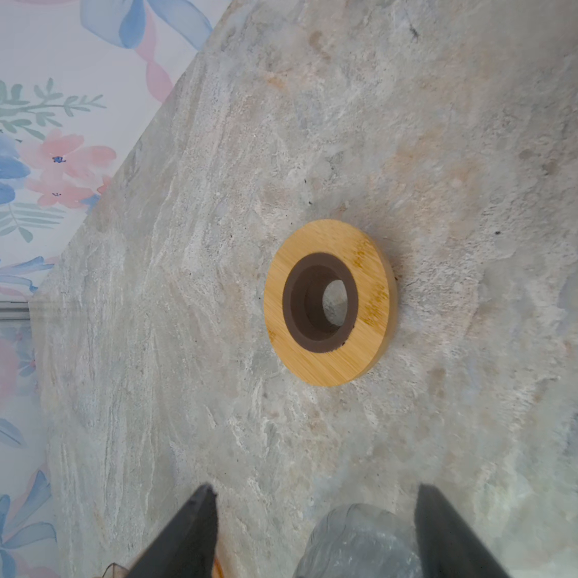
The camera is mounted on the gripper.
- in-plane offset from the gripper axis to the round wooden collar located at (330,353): right by 1.1 centimetres, then down by 3.5 centimetres
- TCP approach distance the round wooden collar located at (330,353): 12.0 centimetres
